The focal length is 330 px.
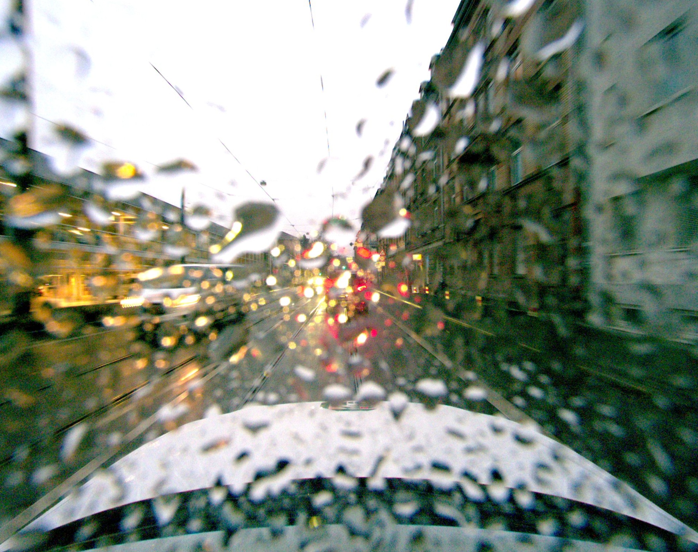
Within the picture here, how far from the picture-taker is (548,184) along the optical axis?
1112cm

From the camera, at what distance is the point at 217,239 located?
34.5 metres

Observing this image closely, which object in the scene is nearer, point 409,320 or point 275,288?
point 409,320

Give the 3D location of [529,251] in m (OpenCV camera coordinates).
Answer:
(6.64, -0.88, 12.42)

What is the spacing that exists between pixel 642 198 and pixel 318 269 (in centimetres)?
983

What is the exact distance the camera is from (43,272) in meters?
10.1

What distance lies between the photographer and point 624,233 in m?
8.45

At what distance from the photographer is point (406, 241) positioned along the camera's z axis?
115 ft

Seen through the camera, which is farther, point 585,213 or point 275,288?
point 275,288

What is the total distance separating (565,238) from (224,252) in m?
33.1

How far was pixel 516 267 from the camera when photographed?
45.1 feet

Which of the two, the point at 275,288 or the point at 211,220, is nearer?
the point at 211,220

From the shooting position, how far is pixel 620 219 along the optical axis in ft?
28.1

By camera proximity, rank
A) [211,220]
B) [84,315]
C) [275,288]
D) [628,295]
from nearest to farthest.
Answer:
[628,295]
[84,315]
[211,220]
[275,288]

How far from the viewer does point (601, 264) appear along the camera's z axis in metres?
8.98

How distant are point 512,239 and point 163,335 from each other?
513 inches

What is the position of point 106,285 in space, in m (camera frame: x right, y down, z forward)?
(-14.46, 0.58, 19.51)

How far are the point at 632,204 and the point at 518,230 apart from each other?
5.39 meters

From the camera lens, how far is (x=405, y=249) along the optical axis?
35.2 meters

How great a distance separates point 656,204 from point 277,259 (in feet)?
196

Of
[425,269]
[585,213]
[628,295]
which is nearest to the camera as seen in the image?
[628,295]

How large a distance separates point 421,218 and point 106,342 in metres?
24.5

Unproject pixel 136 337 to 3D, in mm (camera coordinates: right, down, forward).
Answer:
(-5483, 1565, 8473)
